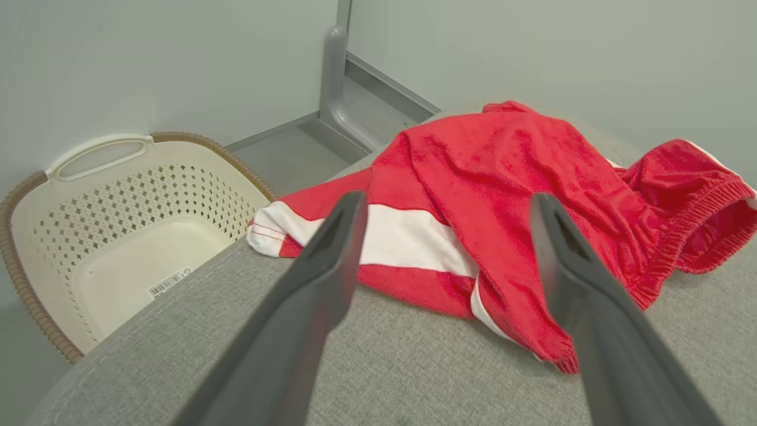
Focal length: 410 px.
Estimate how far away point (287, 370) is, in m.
0.063
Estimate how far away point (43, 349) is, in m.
0.441
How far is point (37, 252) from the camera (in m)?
0.434
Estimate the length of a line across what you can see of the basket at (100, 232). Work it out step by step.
Real size ≈ 27.3 cm
Endpoints: (19, 294), (217, 145)
Size in the image = √((217 − 19)² + (294 − 145)²) = 248 px
